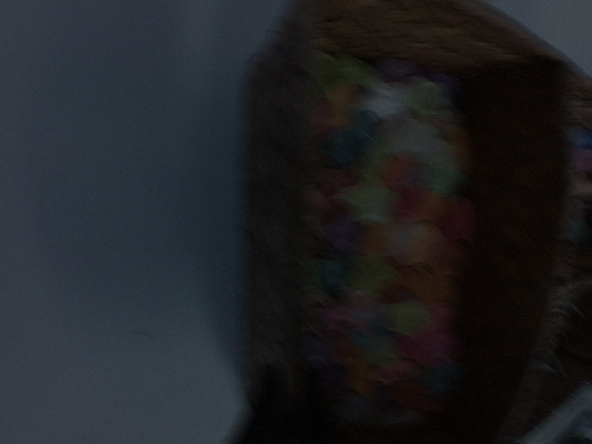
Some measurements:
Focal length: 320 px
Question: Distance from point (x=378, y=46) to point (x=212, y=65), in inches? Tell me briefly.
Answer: The distance is about 2.7 inches.

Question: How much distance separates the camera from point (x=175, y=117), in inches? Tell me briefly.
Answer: Approximately 4.7 inches.

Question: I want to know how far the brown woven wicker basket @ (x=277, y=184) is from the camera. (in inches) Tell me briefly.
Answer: 3.0 inches, roughly.

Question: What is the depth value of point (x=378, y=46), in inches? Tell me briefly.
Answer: It's roughly 4.1 inches from the lens.

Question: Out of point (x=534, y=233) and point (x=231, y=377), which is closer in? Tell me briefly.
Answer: I'd say point (x=534, y=233).

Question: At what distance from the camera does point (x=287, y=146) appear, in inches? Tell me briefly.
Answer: 2.7 inches.

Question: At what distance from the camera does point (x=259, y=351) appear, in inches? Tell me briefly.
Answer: Point (x=259, y=351) sits about 4.1 inches away.

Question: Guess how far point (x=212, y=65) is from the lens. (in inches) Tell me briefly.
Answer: Maybe 4.8 inches.

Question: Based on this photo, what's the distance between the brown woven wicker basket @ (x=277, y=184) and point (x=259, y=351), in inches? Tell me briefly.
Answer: 2.5 inches or so.

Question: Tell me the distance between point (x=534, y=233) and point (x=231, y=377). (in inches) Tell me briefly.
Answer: That's roughly 6.1 inches.

